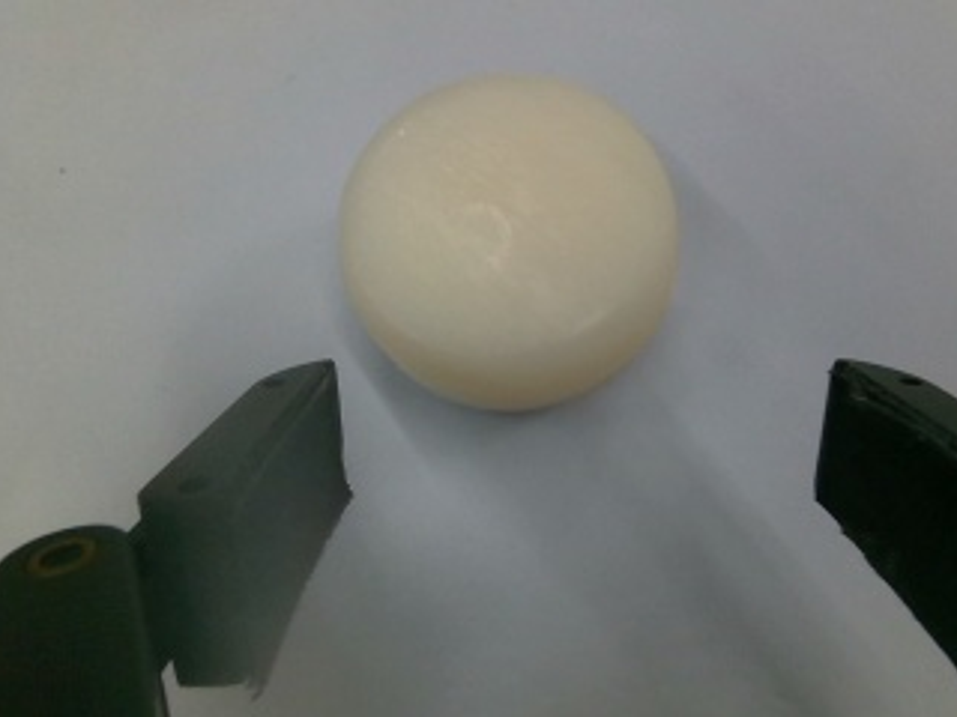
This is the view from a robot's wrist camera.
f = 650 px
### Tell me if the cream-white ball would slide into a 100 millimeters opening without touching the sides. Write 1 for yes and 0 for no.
1

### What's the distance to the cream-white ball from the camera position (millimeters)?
119

